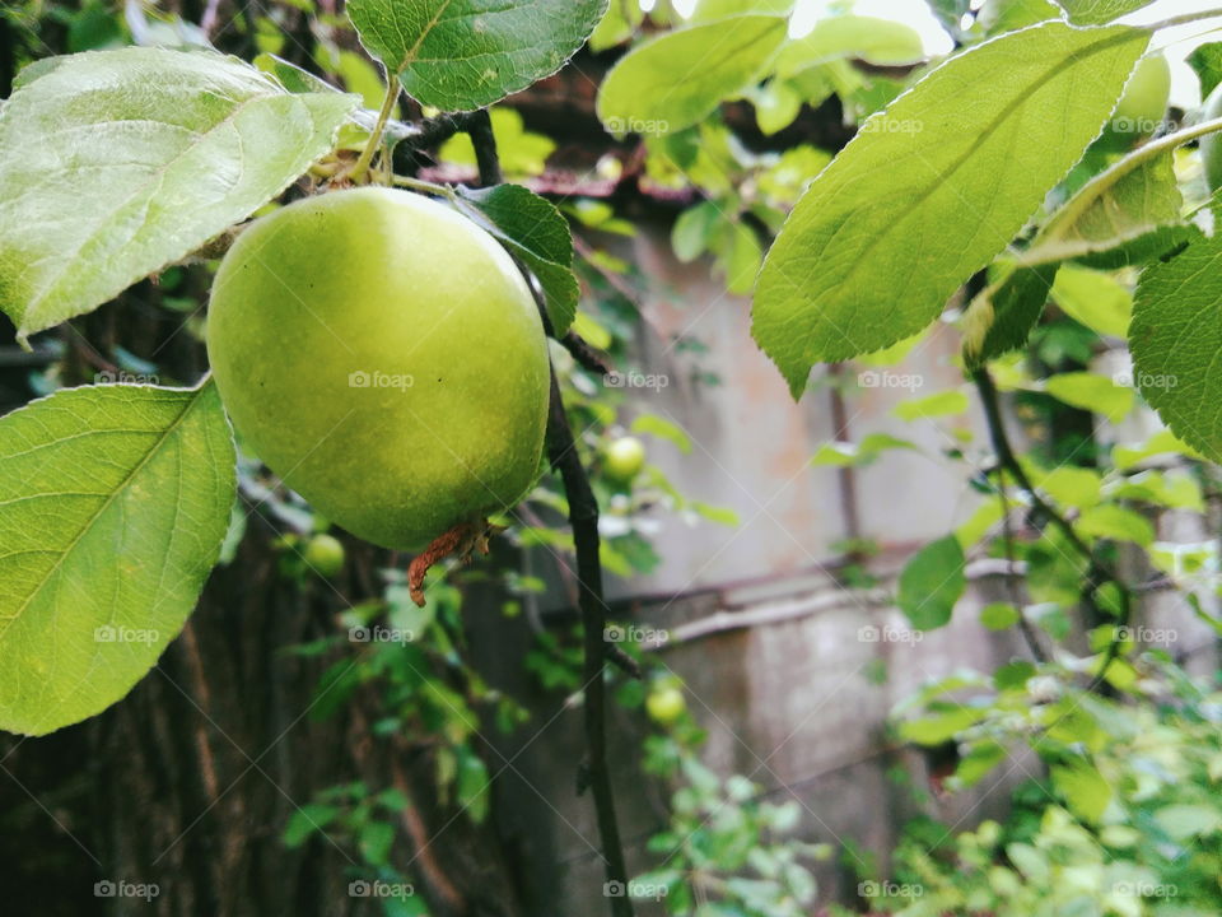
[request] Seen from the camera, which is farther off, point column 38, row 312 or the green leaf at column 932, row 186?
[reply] The green leaf at column 932, row 186.
